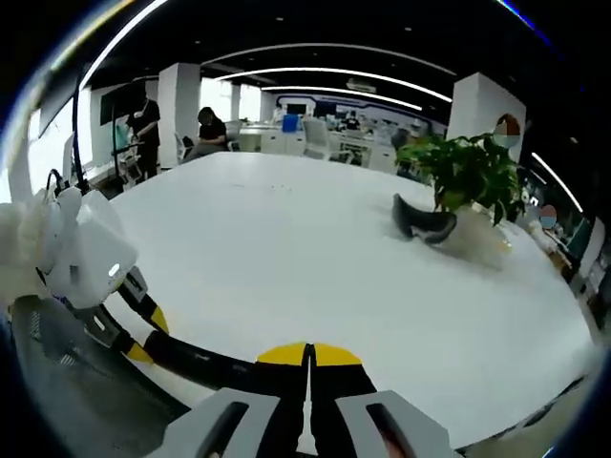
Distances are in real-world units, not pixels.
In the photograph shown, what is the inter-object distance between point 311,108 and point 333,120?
2.843ft

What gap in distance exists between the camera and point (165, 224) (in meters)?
0.403

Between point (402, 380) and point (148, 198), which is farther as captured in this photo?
point (148, 198)

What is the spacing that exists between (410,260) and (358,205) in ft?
0.827

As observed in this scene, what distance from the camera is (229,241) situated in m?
0.371

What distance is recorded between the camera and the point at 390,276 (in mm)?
331

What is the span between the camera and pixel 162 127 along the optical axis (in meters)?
2.551

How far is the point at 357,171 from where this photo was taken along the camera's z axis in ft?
3.096

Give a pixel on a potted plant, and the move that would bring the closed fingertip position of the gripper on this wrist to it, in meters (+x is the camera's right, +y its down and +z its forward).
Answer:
(469, 172), offset (0.352, -0.223, 0.194)

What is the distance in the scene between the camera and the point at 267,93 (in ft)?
14.095

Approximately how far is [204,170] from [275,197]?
1.621 feet

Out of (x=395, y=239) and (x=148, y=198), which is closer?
(x=395, y=239)

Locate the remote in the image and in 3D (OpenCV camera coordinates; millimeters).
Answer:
(200, 361), at (-113, 121, 165)

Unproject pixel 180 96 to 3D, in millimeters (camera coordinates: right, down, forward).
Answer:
(-2304, -2727, 2344)

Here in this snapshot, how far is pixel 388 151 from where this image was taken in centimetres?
226.0

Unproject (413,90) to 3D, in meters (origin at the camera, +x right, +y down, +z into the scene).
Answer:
(2.593, -3.828, 3.290)

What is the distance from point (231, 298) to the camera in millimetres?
265

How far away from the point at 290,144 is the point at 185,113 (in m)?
2.358

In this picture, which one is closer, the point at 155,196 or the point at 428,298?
the point at 428,298
